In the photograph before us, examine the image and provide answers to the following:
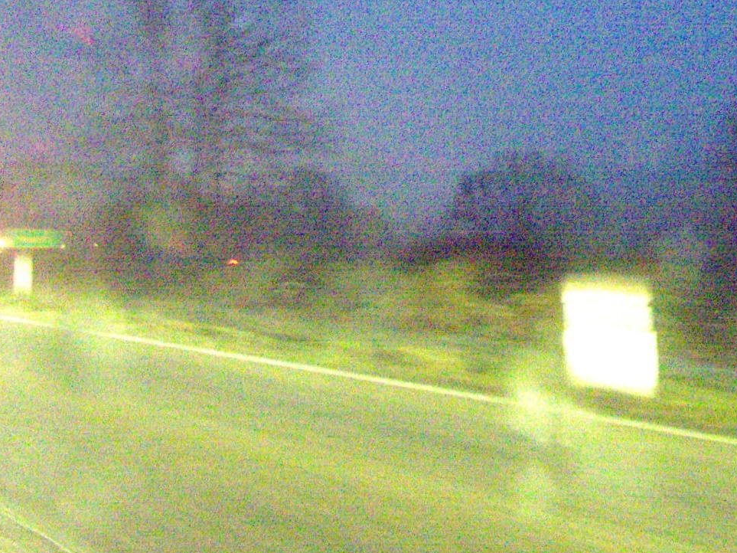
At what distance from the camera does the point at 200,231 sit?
98.3ft

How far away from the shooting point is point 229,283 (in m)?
20.5

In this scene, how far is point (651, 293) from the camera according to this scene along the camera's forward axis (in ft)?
35.3

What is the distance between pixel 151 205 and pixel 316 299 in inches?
552

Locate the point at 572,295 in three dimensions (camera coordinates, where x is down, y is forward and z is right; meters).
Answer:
(0.28, 11.41, 3.09)

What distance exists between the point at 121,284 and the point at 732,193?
26.8m

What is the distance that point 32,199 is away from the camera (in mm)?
25067

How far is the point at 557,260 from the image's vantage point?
13918mm

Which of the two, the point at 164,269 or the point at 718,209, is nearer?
the point at 164,269

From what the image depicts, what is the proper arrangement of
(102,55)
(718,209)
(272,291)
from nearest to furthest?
(272,291), (102,55), (718,209)

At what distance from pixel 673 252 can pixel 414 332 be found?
171 inches

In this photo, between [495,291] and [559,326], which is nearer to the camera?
[559,326]

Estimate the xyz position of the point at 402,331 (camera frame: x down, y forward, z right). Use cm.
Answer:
(85, 1254, 57)

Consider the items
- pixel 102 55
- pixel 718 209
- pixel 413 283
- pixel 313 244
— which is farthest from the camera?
pixel 718 209

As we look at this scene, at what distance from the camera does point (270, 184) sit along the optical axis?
98.3 ft

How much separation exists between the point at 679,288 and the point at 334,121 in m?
15.6

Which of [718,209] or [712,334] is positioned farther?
[718,209]

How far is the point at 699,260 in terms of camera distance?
36.9ft

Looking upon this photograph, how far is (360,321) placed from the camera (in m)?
15.4

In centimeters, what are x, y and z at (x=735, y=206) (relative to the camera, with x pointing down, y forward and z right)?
(-312, 3427, 1702)

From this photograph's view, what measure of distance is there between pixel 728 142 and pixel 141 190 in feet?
84.2

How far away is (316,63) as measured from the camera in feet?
89.8

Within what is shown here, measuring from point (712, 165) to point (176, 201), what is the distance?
23988 millimetres
